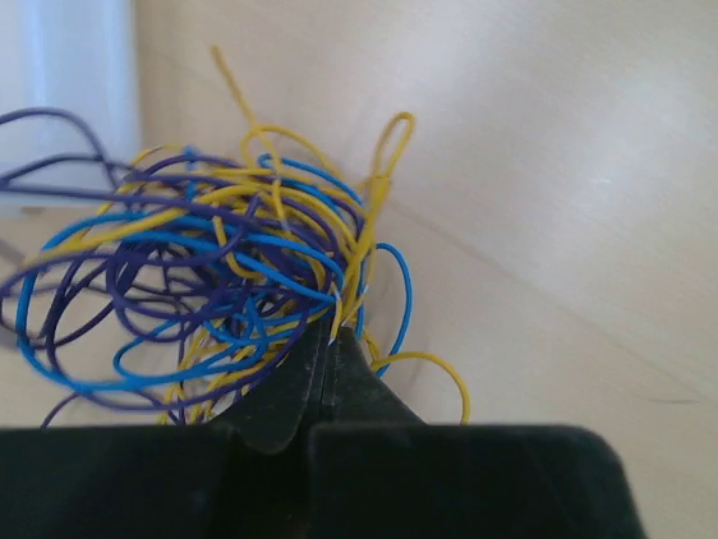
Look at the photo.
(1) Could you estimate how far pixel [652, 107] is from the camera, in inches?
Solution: 6.7 in
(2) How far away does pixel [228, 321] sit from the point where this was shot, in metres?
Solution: 0.156 m
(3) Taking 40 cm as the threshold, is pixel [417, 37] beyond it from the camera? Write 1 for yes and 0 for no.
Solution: 0
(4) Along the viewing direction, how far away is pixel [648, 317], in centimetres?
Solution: 17.5 cm
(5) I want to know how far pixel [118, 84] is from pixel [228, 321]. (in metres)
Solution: 0.075 m
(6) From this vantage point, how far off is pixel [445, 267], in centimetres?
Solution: 17.4 cm
